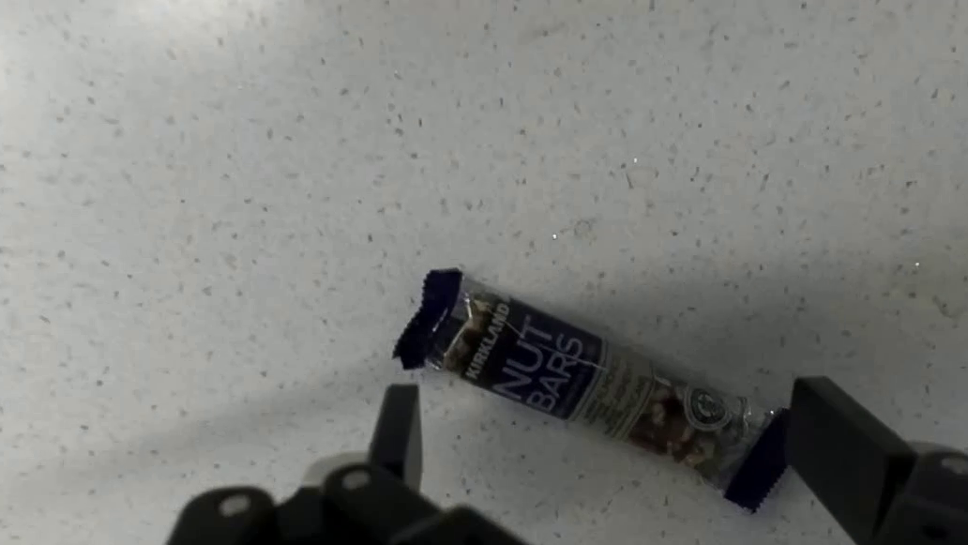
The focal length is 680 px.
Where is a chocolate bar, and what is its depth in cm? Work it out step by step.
Pixel: (479, 336)
Edge pixels: (581, 427), (615, 344)
Apparent span = sqrt((615 - 581)**2 + (427 - 344)**2) = 90 px
Physical span ~ 3.4 cm
Distance = focal length * physical span / apparent span = 680 * 3.4 / 90 = 25.7 cm
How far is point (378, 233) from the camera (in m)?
0.257
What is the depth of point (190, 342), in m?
0.264
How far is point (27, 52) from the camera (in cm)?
23.6
